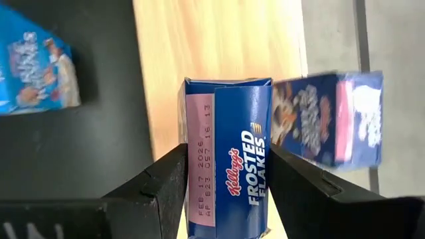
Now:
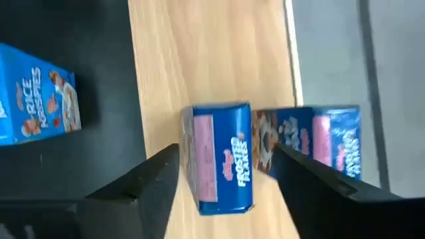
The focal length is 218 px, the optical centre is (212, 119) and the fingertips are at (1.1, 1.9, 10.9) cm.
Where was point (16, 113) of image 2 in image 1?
[10, 79]
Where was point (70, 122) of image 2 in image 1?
[68, 97]
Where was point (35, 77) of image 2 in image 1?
[28, 42]
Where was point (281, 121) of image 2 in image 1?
[296, 91]
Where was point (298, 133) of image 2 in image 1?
[317, 102]
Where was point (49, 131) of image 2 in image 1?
[46, 103]
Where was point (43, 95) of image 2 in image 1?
[38, 64]
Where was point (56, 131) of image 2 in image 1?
[54, 105]
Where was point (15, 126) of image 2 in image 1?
[10, 94]
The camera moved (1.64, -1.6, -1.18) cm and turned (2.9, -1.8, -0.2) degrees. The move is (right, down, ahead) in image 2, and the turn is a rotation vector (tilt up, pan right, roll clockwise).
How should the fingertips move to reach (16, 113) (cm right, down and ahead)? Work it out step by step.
Match in image 1: (10, 79)
Lens distortion: small
Corrected for the turn = (10, 79) rotated by (-2.9, 1.8, 0.2) degrees = (24, 91)
Shift in y = 91 - 113 = -22 px
Pixels from centre = 91 - 119 = -28 px
Depth = (focal length × move down - pixels from centre × move ahead) / shift = (218 × (-1.6) - (-28) × (-1.18)) / (-22) = (-348.8 - 33.04) / (-22) = -381.84 / (-22) = 17.4 cm
Right of the camera ≈ -15.9 cm
Down from the camera ≈ -0.5 cm
Offset = (right, down, depth) - fingertips = (-15.9, -0.5, 17.4) - (1.1, 1.9, 10.9) = (-17.0, -2.4, 6.5) cm
Between the fingers? no
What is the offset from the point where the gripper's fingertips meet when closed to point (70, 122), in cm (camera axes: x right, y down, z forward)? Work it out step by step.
Match in image 1: (68, 97)
Lens distortion: small
Corrected for the turn = (68, 97) rotated by (-2.9, 1.8, 0.2) degrees = (78, 108)
Shift in y = 108 - 122 = -14 px
Pixels from centre = 108 - 119 = -11 px
Depth = (focal length × move down - pixels from centre × move ahead) / shift = (218 × (-1.6) - (-11) × (-1.18)) / (-14) = (-348.8 - 12.98) / (-14) = -361.78 / (-14) = 25.8 cm
Right of the camera = (x - centre x) × depth / focal length = (70 - 212) × 25.8 / 218 = -16.8 cm
Down from the camera = (y - centre y) × depth / focal length = (122 - 119) × 25.8 / 218 = 0.4 cm
Offset = (right, down, depth) - fingertips = (-16.8, 0.4, 25.8) - (1.1, 1.9, 10.9) = (-17.9, -1.5, 14.9) cm
Between the fingers? no
